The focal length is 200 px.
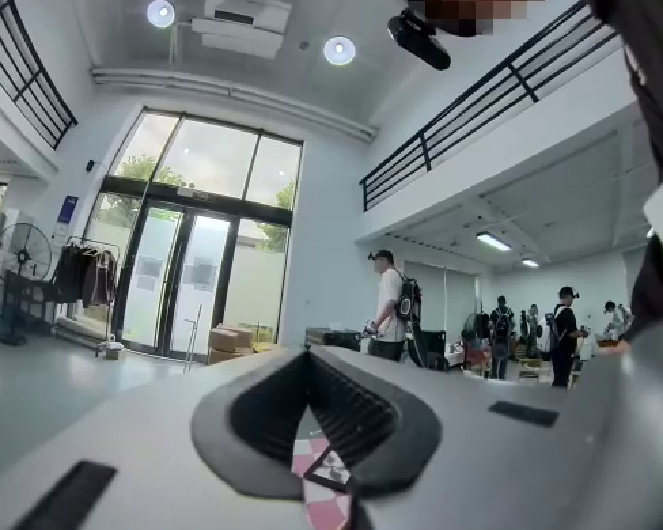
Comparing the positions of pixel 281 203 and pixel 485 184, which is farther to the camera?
pixel 281 203

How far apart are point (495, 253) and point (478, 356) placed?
2677 mm

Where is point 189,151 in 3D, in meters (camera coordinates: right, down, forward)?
(-2.585, -2.067, 2.870)

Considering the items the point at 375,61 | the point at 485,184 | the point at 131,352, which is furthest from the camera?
the point at 375,61

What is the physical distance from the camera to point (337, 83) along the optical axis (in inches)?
136.33

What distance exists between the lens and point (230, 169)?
3.17m

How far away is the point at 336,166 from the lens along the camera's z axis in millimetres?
3838

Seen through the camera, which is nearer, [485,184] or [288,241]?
[485,184]

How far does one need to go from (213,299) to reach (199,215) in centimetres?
141.2

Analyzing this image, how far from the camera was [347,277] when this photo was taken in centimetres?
361.5

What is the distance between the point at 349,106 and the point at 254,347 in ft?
17.17

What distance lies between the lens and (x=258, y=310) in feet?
10.30

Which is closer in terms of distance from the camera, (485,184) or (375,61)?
(485,184)

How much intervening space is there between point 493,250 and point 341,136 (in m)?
4.51

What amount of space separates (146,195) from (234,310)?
2465 mm

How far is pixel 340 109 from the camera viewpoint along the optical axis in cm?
385.7

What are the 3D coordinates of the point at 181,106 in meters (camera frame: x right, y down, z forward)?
(-2.878, -3.073, 2.648)

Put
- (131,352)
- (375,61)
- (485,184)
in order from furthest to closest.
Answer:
1. (375,61)
2. (131,352)
3. (485,184)

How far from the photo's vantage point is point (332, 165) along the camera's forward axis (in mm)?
3806

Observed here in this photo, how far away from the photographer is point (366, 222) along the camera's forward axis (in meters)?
3.49

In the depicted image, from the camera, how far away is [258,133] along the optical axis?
11.373ft

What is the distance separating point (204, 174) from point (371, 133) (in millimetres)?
3472

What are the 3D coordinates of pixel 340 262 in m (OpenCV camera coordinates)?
(0.157, -0.034, 3.596)
